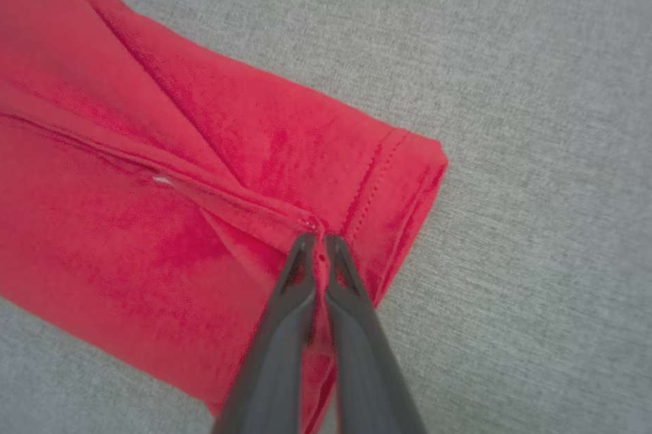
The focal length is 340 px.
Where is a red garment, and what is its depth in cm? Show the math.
Pixel: (99, 163)
Edges: (45, 319), (175, 34)
Size in pixels = √((175 − 45)² + (319 − 34)²) = 313 px
Physical size ≈ 13.3 cm
Distance = focal length × physical size ÷ size in pixels = 340 × 13.3 ÷ 313 = 14.4 cm
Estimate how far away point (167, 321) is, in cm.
13.2
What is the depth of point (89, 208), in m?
0.144
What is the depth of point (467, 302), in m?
0.120
